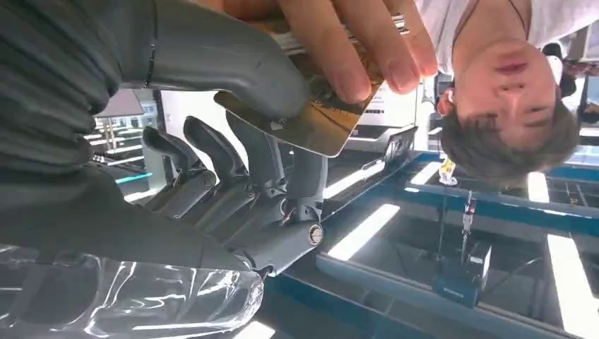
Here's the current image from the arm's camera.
For this image, determine the depth of pixel (x=395, y=196). Answer in m. Leave out the unit.
3.7
How far would I have to move to get from pixel (x=395, y=196) to pixel (x=419, y=295) in a straight line, in m? Leave out the unit.
1.7
Need depth of pixel (x=472, y=251) from the camera. Answer in m. Leave out the unit.
1.8
Pixel (x=400, y=192) from pixel (x=538, y=231), distance, in m? Leave out the unit.
1.5
What distance is there between pixel (x=472, y=251) and pixel (x=559, y=296), in m? Leave out the unit.
0.8
Tell me the distance from the viewpoint to pixel (x=538, y=231). Answer in m. Leave out the unit.
3.3
Tell me the distance between the camera and pixel (x=356, y=314). Answer in m. Leave out the unit.
2.1
Depth reading at pixel (x=559, y=296), in m? Leave out the unit.
2.0
